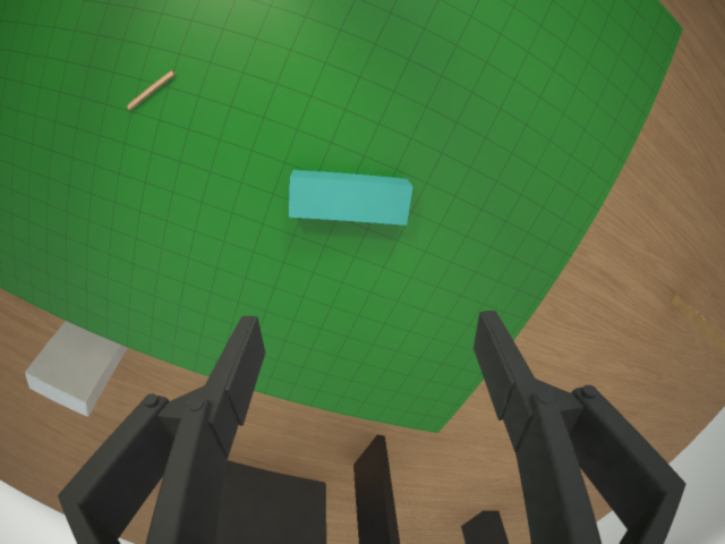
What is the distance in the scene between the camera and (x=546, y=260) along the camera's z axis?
0.44 m

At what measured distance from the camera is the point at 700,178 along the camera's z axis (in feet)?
4.00

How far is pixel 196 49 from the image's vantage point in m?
0.30

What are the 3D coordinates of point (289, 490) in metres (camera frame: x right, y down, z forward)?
(-0.422, 1.260, 1.874)

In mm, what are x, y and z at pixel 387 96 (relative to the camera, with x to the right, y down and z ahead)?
(25, -172, 338)

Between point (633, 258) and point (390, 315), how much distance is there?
154.0 cm

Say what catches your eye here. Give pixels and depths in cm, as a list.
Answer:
- block [349, 197]: 35.7 cm

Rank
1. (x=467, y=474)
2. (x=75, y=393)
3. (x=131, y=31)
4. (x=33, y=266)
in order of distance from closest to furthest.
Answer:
(x=131, y=31) < (x=33, y=266) < (x=75, y=393) < (x=467, y=474)

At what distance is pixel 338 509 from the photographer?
2.23 meters

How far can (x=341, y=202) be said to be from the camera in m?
0.36

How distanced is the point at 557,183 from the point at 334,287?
0.29 m

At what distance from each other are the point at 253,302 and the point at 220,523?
1.76 metres

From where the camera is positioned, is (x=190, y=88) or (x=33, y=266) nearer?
(x=190, y=88)

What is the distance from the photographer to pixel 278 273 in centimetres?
42.4

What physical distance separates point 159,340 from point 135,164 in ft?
0.80

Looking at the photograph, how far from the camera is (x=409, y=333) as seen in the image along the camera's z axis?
480 mm

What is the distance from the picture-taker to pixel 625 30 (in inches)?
11.72

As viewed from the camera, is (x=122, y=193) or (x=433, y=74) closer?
(x=433, y=74)
